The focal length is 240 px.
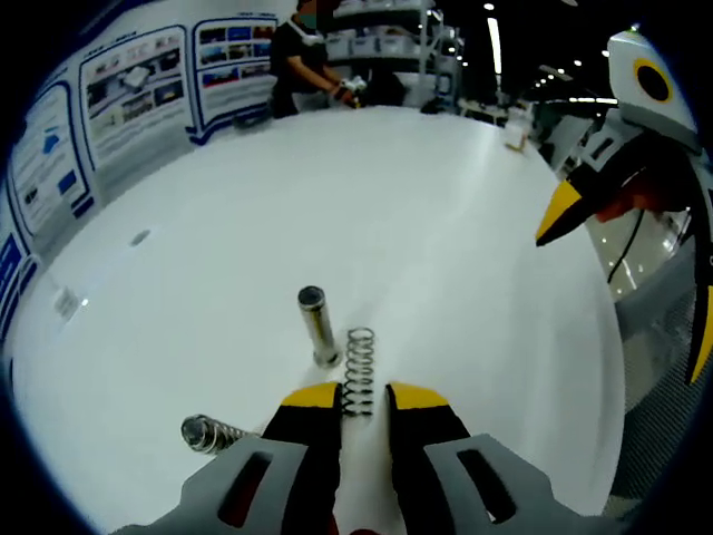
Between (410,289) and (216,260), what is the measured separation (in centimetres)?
17.5

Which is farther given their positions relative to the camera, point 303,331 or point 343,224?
point 343,224

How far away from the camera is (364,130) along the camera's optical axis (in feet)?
1.884

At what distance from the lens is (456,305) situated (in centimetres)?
15.6

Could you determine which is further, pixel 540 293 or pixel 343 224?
pixel 343 224

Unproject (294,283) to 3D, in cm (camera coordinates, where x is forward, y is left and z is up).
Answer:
(17.3, 4.9, -0.8)

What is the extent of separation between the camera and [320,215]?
0.240 metres

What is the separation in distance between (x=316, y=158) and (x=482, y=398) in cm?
41.6

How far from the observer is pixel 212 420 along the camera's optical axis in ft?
0.199

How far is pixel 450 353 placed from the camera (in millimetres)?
130

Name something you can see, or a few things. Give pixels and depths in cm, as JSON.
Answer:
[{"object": "loose spring", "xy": [360, 367], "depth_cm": 12.6}, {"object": "upright bare pin", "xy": [314, 327], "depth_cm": 9.9}]

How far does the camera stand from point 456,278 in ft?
0.572

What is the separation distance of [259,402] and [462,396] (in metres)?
0.114

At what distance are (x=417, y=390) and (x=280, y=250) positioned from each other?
162 millimetres

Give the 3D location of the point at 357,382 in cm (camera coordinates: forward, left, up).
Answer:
(12.0, 0.2, -6.0)

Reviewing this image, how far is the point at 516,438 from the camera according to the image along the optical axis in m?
0.086

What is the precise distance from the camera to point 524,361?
12.0cm

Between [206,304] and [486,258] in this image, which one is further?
[486,258]
